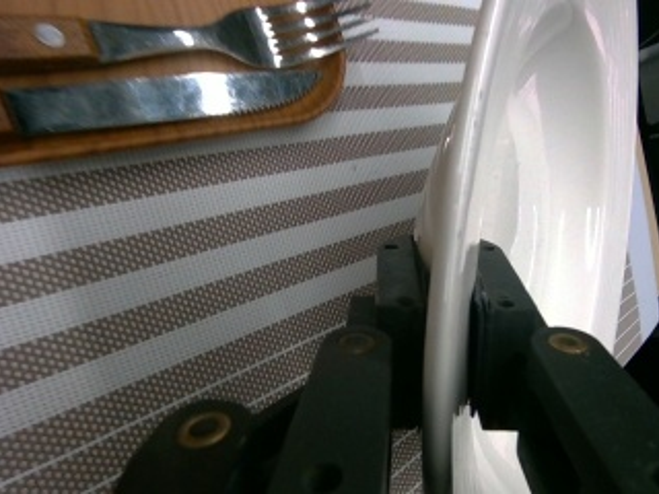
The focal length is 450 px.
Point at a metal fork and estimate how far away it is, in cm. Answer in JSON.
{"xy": [274, 36], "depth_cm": 17.6}
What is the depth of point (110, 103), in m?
0.137
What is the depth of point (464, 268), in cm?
7.5
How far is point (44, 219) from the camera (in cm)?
13.0
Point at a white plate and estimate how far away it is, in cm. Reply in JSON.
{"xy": [532, 171], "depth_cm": 16.1}
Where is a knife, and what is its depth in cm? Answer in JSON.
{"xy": [29, 112], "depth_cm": 12.3}
